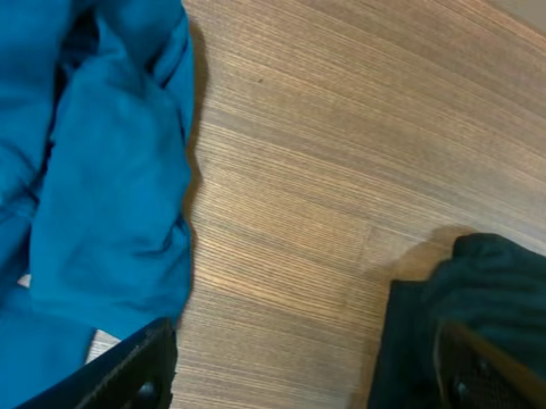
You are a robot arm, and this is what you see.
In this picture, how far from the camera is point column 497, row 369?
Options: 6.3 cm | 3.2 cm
6.3 cm
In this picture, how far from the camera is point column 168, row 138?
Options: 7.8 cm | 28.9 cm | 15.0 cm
28.9 cm
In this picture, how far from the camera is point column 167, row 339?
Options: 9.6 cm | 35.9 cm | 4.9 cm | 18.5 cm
9.6 cm
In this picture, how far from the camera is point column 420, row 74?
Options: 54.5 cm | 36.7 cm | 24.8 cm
36.7 cm
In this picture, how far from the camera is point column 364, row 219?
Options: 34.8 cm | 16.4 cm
34.8 cm
